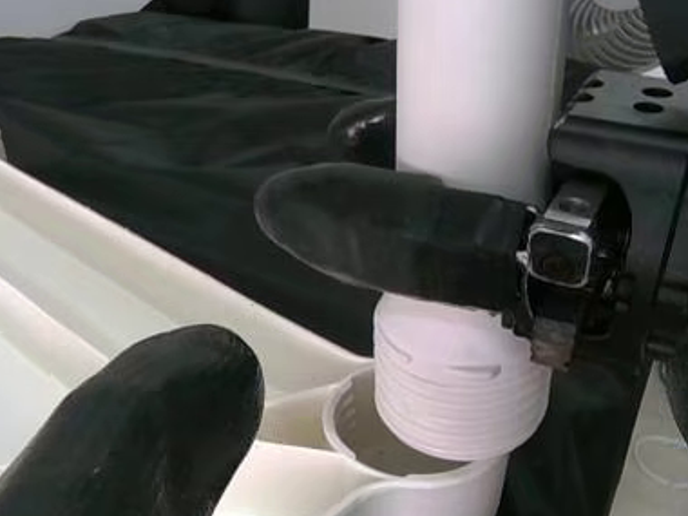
- the corner socket at (417, 495) depth from viewpoint: 207 mm
- pixel (496, 506) depth beyond pixel (116, 440): 164 mm
- depth of pixel (504, 375): 184 mm
- pixel (386, 203) depth beyond pixel (229, 348): 57 mm
